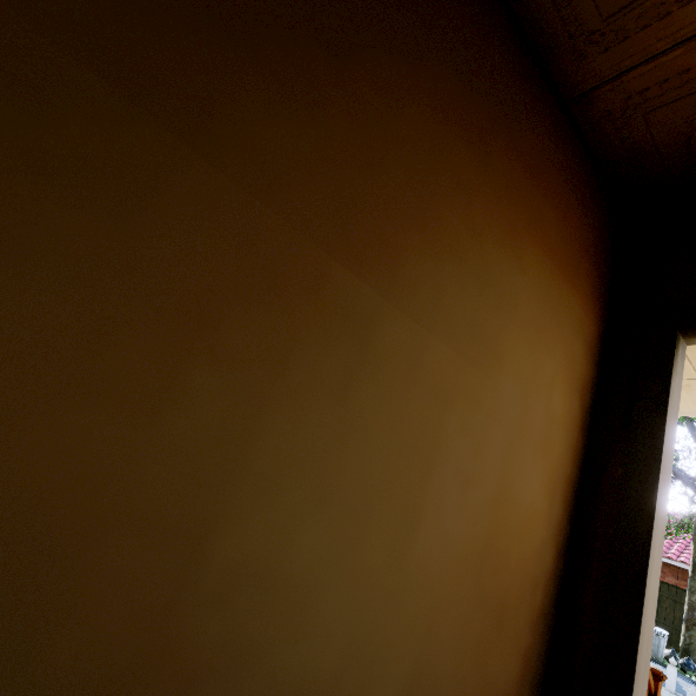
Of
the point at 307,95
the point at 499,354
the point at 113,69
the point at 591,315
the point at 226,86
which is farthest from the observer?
the point at 591,315

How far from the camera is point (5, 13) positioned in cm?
58

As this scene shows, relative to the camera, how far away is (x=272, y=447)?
2.72 ft

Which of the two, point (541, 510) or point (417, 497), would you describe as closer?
point (417, 497)

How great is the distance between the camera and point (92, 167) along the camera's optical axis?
2.10 feet

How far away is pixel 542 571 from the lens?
1.50 m

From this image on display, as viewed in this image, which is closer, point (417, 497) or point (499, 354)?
point (417, 497)

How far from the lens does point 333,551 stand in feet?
3.02

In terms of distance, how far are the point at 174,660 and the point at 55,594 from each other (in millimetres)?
260

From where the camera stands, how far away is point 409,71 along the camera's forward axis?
1116 millimetres

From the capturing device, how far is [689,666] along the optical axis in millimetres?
12635

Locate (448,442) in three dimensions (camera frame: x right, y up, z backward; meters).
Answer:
(0.31, -0.30, -1.18)

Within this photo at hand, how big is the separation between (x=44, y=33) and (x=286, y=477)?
0.92 metres

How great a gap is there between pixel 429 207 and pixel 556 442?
1.12 meters

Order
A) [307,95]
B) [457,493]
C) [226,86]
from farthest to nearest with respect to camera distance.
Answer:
[457,493]
[307,95]
[226,86]

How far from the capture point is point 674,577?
20.3m

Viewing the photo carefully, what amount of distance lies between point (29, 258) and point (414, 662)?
1337 mm

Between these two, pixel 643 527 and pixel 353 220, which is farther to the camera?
pixel 643 527

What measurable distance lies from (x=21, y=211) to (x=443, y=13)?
1.35m

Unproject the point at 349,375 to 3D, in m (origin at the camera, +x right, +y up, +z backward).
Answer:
(0.00, -0.07, -0.96)

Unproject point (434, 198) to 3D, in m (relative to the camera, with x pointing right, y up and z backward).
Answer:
(0.27, 0.46, -1.17)

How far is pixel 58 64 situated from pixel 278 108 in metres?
0.41

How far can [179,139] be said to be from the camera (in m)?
0.73
